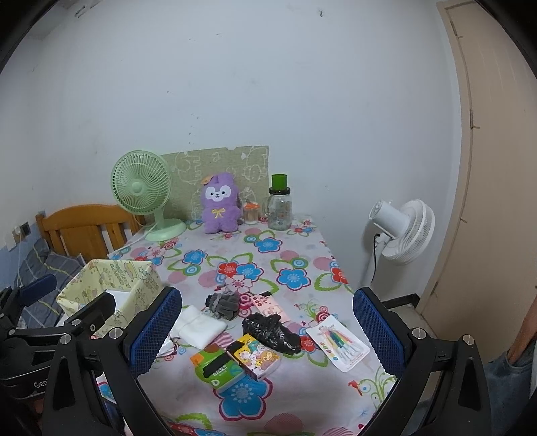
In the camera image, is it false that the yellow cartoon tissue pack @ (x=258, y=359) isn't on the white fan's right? No.
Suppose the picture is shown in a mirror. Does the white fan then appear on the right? No.
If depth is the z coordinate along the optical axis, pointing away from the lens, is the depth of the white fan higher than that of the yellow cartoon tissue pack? Yes.
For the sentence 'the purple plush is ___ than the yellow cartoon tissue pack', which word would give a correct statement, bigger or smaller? Bigger.
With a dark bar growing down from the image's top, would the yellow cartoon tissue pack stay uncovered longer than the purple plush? Yes.
